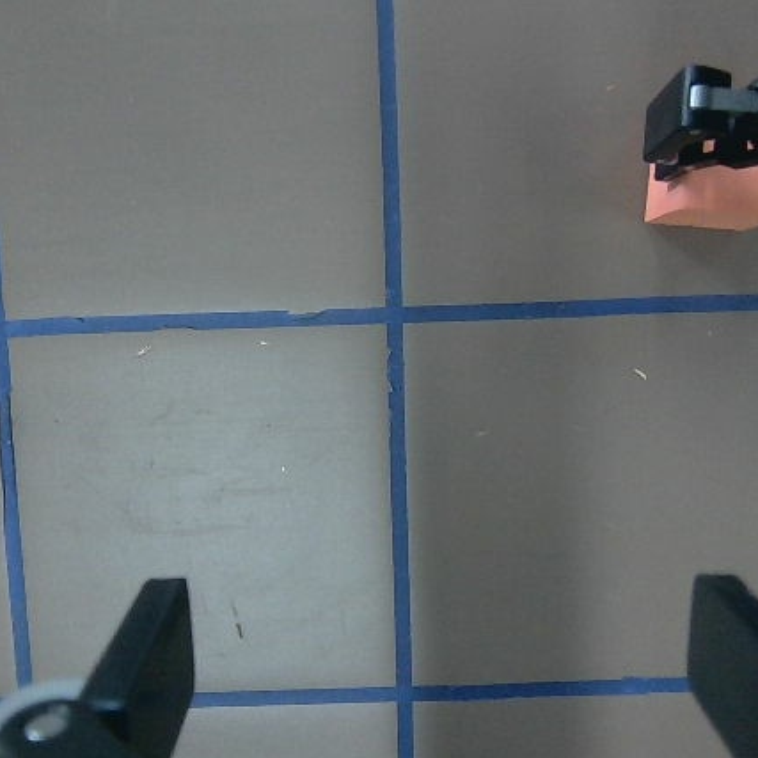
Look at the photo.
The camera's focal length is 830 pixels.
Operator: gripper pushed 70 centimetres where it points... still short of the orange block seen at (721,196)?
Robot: No.
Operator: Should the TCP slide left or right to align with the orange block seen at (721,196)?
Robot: right
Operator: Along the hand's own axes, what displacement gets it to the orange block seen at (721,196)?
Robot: 16.0 centimetres to the right, 8.2 centimetres up, 29.9 centimetres forward.
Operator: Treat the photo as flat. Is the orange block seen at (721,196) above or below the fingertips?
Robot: Above.
